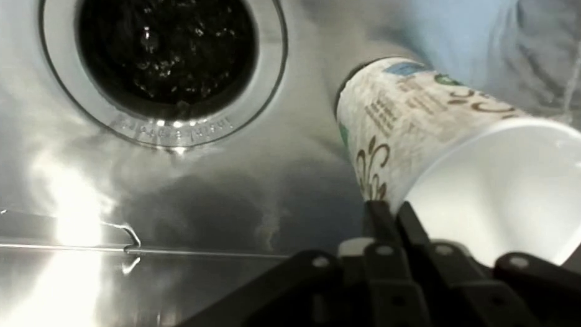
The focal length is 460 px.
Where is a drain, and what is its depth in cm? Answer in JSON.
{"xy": [166, 52], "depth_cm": 24.4}
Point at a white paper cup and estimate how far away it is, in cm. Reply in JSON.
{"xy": [450, 151], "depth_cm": 14.5}
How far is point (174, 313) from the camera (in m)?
0.28
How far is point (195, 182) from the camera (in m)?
0.28
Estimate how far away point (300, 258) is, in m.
0.12
